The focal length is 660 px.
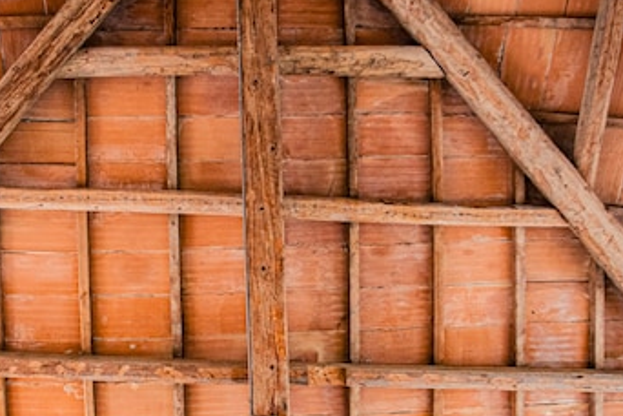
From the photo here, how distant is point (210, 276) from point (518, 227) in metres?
1.96

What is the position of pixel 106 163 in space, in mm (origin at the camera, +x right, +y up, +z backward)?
(-1284, 278, -4090)

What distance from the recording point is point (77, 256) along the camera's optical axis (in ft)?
13.3

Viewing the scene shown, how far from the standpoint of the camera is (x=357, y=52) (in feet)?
13.0

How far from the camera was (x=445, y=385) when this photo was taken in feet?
13.5

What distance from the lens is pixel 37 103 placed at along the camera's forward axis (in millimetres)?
3993

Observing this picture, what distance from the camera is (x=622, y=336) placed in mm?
4434

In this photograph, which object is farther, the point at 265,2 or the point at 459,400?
the point at 459,400

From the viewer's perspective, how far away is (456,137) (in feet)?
14.1

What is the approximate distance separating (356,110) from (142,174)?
4.55 feet

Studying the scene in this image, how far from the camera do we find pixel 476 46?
4.20 m

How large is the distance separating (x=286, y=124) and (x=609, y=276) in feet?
7.15

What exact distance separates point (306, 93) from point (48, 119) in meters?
1.60

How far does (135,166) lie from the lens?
4.10 meters

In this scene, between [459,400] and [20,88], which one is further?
[459,400]

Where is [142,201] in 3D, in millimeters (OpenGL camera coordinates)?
(-1015, 37, -3934)

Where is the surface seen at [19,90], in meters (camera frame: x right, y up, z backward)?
(-1.62, 0.65, -3.61)

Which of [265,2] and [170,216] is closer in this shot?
[265,2]

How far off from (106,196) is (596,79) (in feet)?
9.42

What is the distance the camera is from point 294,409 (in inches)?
165

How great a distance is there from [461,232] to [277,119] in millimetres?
1593
